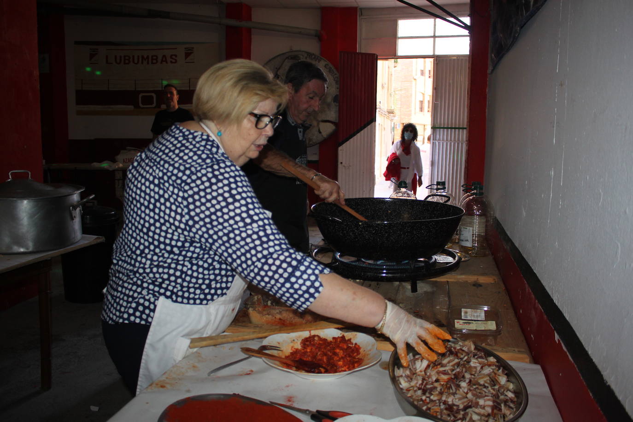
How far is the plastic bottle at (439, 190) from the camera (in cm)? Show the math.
Opposite edges: (423, 198), (451, 198)
True size parallel to the image plane ≈ 18.0 cm
Apparent size = 451 - 423 = 28 px
Focal length ≈ 480 px
Distance from the camera = focal length * true size / apparent size = 480 * 18.0 / 28 = 308.6 cm
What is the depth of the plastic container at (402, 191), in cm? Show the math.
Opposite edges: (389, 196), (416, 196)
True size parallel to the image plane ≈ 18.0 cm
Apparent size = 416 - 389 = 27 px
Distance from the camera = focal length * true size / apparent size = 480 * 18.0 / 27 = 320.0 cm
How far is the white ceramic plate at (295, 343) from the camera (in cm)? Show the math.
Opposite edges: (262, 360), (376, 348)
True size parallel to the image plane ≈ 33.8 cm
Apparent size = sqrt((376 - 262)^2 + (360 - 348)^2) = 115 px
Distance from the camera = focal length * true size / apparent size = 480 * 33.8 / 115 = 141.1 cm
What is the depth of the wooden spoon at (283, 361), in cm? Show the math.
Opposite edges: (240, 350), (326, 371)
True size parallel to the image plane ≈ 23.9 cm
Apparent size = sqrt((326 - 240)^2 + (371 - 350)^2) = 89 px
Distance from the camera = focal length * true size / apparent size = 480 * 23.9 / 89 = 128.9 cm
